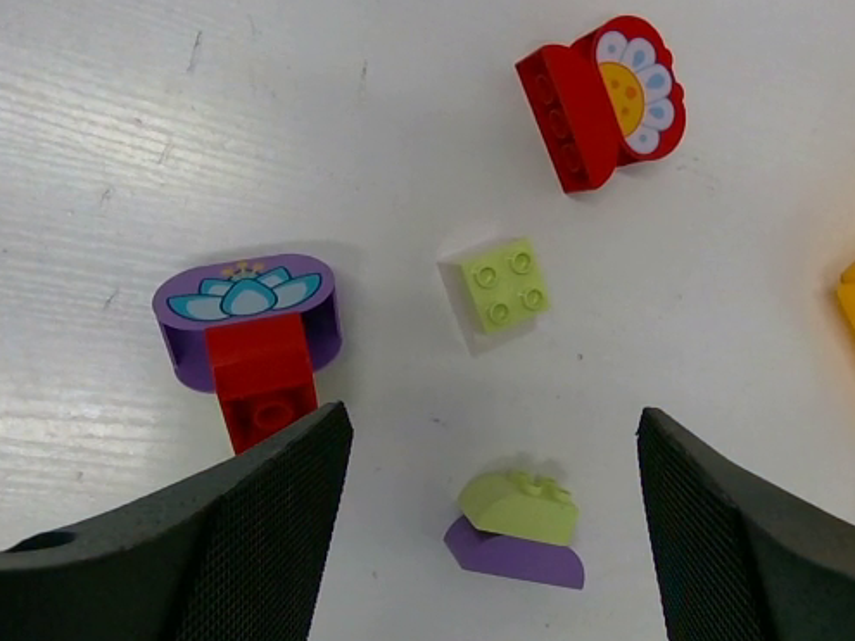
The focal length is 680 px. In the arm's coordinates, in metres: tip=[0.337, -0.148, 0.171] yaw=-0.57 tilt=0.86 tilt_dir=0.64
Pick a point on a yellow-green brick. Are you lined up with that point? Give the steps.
Yellow-green brick: at (506, 284)
Going straight down, the gripper lands at: (368, 344)
Offset right in the picture ≈ 0.050 m
Offset up in the picture ≈ 0.027 m
Picture right, in the arm's axes = (cos(yaw), sin(yaw)) = (cos(-0.57), sin(-0.57)) = (0.842, -0.540)
Picture up, in the arm's axes = (-sin(yaw), cos(yaw)) = (0.540, 0.842)
Move = offset right × picture right + offset up × picture up = 0.050 × (0.842, -0.540) + 0.027 × (0.540, 0.842) = (0.057, -0.004) m
Target = tip + move = (0.337, -0.148) + (0.057, -0.004) = (0.394, -0.152) m
Length of the move = √(0.057² + (-0.004)²) = 0.057 m
Lined up (within 0.02 m)? 0.057 ≥ 0.02, so no
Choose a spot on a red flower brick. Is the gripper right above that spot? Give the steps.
Red flower brick: at (603, 99)
Going straight down, the gripper lands at: (368, 344)
Offset right in the picture ≈ 0.095 m
Offset up in the picture ≈ 0.107 m
Picture right, in the arm's axes = (cos(yaw), sin(yaw)) = (cos(-0.57), sin(-0.57)) = (0.842, -0.540)
Picture up, in the arm's axes = (-sin(yaw), cos(yaw)) = (0.540, 0.842)
Move = offset right × picture right + offset up × picture up = 0.095 × (0.842, -0.540) + 0.107 × (0.540, 0.842) = (0.138, 0.039) m
Target = tip + move = (0.337, -0.148) + (0.138, 0.039) = (0.475, -0.109) m
Length of the move = √(0.138² + 0.039²) = 0.143 m
Lined up (within 0.02 m)? 0.143 ≥ 0.02, so no
